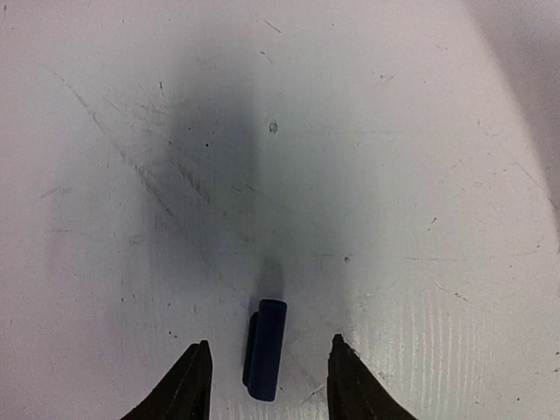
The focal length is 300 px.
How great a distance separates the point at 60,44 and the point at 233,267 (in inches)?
7.37

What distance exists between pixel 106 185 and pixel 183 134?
45mm

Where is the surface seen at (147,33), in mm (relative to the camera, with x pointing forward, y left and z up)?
(142, 72, 98)

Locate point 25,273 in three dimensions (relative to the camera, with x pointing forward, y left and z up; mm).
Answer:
(121, 134, -38)

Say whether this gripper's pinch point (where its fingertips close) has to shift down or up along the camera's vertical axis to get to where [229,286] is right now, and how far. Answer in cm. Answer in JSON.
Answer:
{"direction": "up", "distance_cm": 1.8}

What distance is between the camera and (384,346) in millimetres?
111

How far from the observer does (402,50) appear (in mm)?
135

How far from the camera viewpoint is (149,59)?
0.138 metres

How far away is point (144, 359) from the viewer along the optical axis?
113 millimetres

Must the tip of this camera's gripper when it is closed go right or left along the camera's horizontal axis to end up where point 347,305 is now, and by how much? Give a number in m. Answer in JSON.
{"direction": "right", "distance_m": 0.030}

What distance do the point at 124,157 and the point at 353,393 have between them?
0.439 feet

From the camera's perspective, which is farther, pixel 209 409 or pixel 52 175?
pixel 52 175

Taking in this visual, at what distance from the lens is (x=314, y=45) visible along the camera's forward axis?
136 millimetres

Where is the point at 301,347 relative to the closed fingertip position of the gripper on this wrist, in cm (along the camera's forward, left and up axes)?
(1.9, -1.1, -0.7)

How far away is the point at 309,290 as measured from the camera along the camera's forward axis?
11.6 centimetres

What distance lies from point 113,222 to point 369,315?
12.0 centimetres

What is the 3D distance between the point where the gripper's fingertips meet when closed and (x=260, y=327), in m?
0.016

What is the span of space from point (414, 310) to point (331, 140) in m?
0.083

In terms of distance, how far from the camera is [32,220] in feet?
0.412

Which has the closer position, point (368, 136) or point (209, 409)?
point (209, 409)

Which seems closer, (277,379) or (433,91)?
(277,379)

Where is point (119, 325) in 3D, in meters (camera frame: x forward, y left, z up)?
(0.116, 0.070, -0.055)

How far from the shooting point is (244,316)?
115 mm

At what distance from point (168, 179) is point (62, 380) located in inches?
4.83

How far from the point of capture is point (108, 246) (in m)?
0.122
